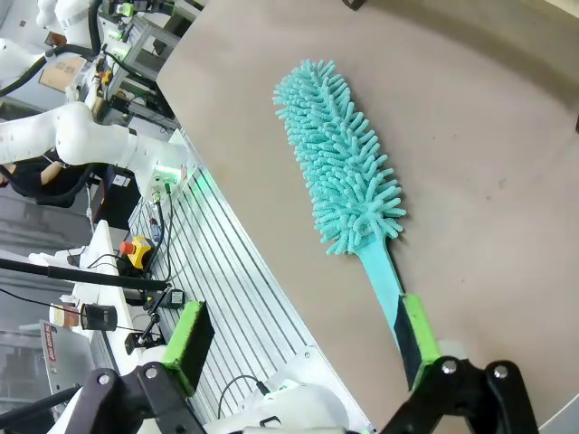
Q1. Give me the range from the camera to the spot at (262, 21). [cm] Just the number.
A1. 61.8

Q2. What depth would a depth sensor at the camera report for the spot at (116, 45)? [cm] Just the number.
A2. 173.2

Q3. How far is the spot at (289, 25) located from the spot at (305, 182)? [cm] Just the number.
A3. 34.4

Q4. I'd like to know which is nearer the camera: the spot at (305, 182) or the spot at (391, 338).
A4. spot at (391, 338)

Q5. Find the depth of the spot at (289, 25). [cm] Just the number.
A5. 55.7

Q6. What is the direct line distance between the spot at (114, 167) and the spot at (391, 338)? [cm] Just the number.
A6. 225.5

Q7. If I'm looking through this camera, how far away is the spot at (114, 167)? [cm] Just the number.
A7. 206.2

